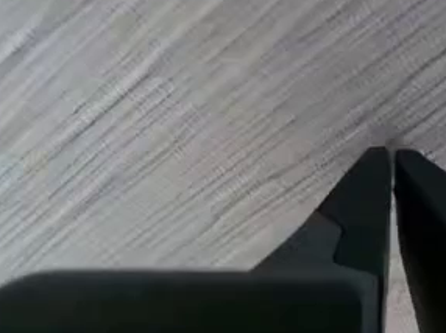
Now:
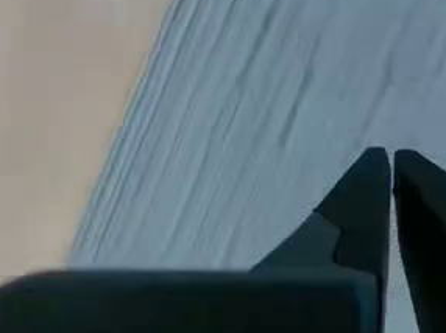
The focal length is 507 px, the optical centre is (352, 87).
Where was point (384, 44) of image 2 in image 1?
out of view
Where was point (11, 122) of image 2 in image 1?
[144, 142]
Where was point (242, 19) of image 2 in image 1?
out of view
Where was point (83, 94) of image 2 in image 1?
[211, 95]
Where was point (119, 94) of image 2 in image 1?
[252, 86]
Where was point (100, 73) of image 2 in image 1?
[223, 66]
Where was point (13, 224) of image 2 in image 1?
[183, 244]
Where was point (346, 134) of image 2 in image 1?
out of view
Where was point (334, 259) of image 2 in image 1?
on the gripper
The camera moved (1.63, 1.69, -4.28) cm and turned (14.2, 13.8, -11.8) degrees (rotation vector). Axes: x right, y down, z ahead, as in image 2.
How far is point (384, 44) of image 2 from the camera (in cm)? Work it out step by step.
Same point in image 1: out of view, so can't triangulate
Depth by eye ≈ 15.2 cm
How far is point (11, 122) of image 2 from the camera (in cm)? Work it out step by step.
Same point in image 1: (144, 142)
Lens distortion: small
Corrected for the turn = (144, 142) rotated by (-14.2, -13.8, 11.8) degrees = (-58, 225)
Shift in y = 225 - 122 = 103 px
Pixels from centre = 225 - 87 = 138 px
Depth = (focal length * move down - pixels from centre * move ahead) / shift = (507 * 1.69 - 138 * (-4.28)) / 103 = (856.83 - (-590.64)) / 103 = 1447.47 / 103 = 14.1 cm
